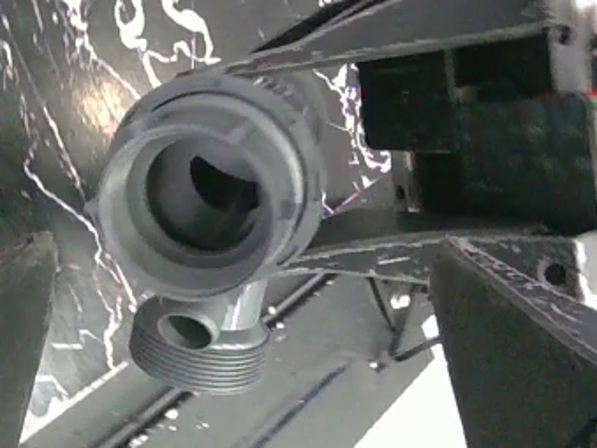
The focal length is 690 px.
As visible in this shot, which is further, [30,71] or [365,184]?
[365,184]

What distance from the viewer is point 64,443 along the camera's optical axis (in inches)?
15.53

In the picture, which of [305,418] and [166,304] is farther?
[305,418]

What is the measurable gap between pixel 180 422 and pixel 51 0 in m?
0.269

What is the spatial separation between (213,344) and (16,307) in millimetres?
129

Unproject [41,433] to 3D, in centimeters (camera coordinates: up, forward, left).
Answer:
(-11.6, 38.4, 14.3)

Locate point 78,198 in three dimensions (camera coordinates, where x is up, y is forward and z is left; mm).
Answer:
(15, 396, 129)

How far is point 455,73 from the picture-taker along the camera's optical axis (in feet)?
0.776

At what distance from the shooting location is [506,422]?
0.363 feet

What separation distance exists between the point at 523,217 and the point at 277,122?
0.086 m

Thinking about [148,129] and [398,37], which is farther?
[398,37]

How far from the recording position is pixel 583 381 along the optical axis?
8.5 cm

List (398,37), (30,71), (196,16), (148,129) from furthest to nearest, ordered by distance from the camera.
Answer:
(196,16) → (30,71) → (398,37) → (148,129)

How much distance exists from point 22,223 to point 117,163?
0.700 feet

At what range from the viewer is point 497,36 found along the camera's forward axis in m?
0.198

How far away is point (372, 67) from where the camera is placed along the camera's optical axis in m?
0.263

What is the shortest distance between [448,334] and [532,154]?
97mm

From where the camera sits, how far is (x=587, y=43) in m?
0.204

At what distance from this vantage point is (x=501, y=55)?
23.0 cm

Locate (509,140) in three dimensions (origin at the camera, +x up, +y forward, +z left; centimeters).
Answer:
(2.7, 22.2, -6.7)

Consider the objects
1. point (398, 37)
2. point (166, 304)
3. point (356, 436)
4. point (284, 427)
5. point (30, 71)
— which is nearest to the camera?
point (398, 37)

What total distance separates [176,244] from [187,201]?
1.6cm

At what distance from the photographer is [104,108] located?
408 mm
